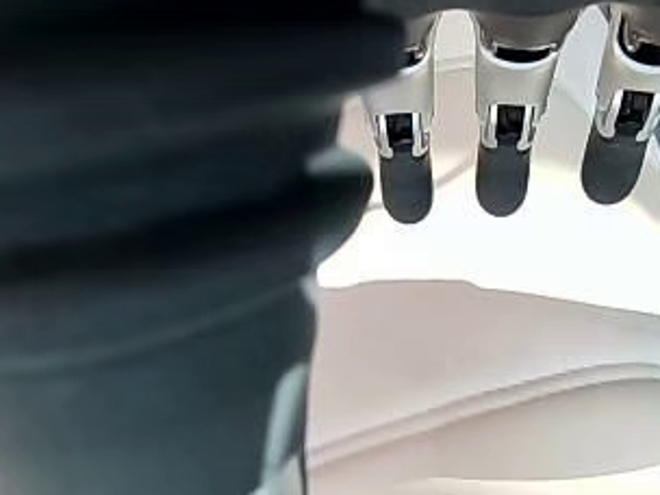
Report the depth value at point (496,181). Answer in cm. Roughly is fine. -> 18
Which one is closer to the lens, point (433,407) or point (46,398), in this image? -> point (46,398)
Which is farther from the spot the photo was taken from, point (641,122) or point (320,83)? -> point (641,122)
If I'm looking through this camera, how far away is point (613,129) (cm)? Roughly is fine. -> 15
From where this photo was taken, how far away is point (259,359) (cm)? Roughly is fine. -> 6
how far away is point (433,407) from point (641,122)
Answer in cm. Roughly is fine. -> 16
